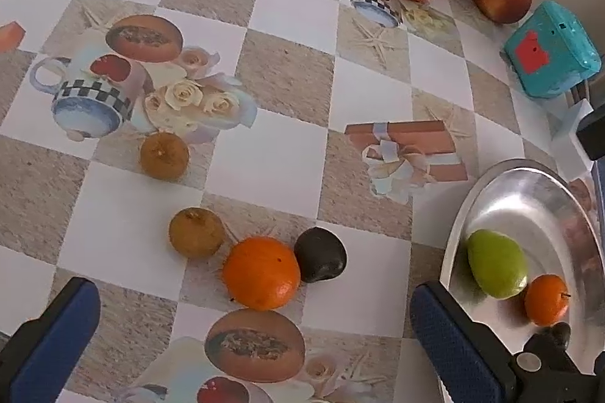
(1) Depth of the brown fruit located at (196,232) from the viewer? Tell me briefly.
Solution: The brown fruit located at (196,232) has a depth from the camera of 17.4 cm.
(2) Do you know how wide the brown fruit located at (196,232) is? Tell me briefly.
Solution: The brown fruit located at (196,232) measures 2.7 cm across.
(3) Tell me the width of the orange located at (260,274) in the real world. Tell me briefly.
Solution: The estimated width of the orange located at (260,274) is 3.6 cm.
